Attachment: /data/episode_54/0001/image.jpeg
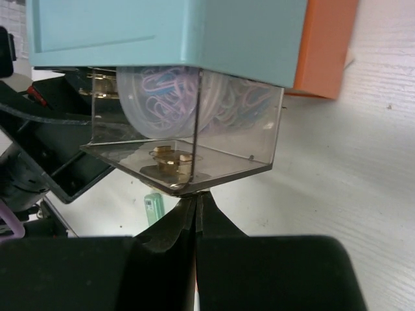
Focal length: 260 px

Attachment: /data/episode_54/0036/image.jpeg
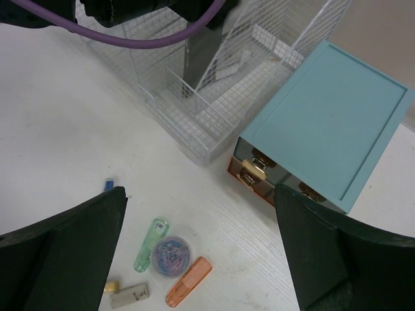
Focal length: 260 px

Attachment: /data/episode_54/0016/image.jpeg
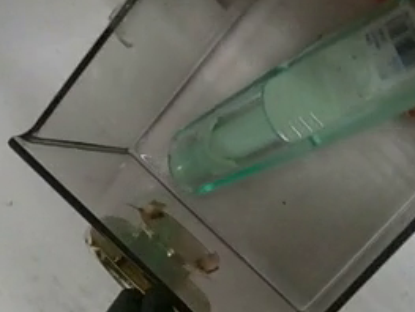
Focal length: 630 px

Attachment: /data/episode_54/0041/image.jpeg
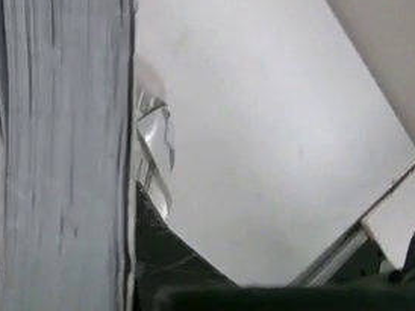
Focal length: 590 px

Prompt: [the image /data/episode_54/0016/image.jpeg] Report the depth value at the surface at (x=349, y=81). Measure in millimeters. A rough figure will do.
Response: about 156 millimeters

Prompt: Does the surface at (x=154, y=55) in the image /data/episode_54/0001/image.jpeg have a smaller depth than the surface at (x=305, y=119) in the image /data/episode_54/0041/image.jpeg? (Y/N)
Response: Y

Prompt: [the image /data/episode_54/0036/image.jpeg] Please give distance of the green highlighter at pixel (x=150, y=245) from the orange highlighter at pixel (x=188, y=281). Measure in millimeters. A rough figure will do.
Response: about 81 millimeters

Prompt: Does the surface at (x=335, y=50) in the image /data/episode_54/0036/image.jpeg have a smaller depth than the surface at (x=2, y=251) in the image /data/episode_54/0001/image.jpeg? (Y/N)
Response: N

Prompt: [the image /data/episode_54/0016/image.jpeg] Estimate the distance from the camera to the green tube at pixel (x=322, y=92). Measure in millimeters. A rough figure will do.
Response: about 159 millimeters

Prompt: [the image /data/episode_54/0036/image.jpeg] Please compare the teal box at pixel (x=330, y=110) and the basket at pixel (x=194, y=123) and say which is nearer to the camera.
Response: the teal box

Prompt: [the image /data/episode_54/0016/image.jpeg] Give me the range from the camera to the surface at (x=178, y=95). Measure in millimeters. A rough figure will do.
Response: about 202 millimeters

